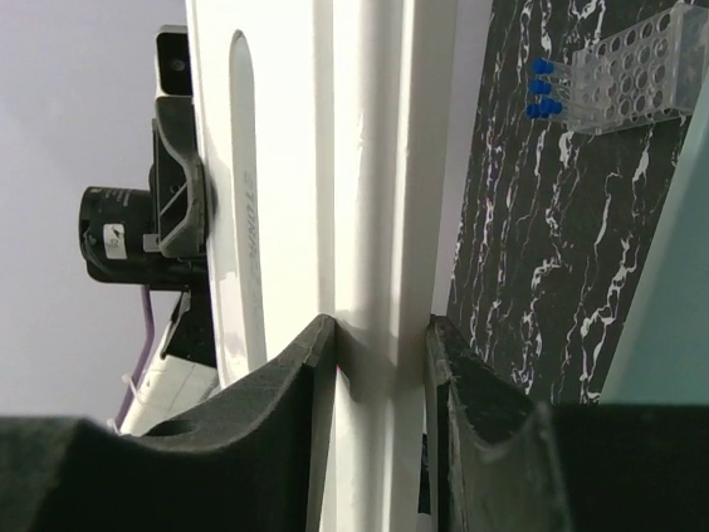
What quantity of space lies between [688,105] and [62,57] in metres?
0.74

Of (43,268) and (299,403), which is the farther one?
(43,268)

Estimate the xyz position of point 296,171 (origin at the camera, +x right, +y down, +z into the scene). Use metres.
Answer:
(-0.017, -0.028, 0.163)

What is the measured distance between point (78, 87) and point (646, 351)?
76.6 centimetres

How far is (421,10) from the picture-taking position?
10.8cm

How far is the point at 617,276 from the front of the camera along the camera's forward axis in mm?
469

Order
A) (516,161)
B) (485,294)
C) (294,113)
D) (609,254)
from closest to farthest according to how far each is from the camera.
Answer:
(294,113)
(609,254)
(516,161)
(485,294)

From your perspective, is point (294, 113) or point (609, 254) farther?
point (609, 254)

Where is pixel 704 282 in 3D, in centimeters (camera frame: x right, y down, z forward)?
(16.4, 0.8, 23.9)

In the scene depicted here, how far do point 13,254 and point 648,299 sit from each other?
0.82 m

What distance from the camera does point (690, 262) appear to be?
0.766ft

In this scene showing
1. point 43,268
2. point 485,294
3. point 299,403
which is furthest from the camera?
point 43,268

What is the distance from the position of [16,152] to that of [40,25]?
167 millimetres

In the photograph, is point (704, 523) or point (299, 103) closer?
point (704, 523)

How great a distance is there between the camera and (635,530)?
0.092 feet

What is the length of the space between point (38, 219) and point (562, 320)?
702 millimetres

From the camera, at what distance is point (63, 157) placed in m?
0.77

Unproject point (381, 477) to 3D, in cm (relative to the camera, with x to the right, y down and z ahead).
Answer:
(0.7, 5.7, 14.6)

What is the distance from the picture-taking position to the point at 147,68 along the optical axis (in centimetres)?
76.2

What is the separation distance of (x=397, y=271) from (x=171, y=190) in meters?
0.24

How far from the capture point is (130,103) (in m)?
0.77

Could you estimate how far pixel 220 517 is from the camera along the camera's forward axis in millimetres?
58

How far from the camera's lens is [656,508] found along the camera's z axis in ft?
0.09
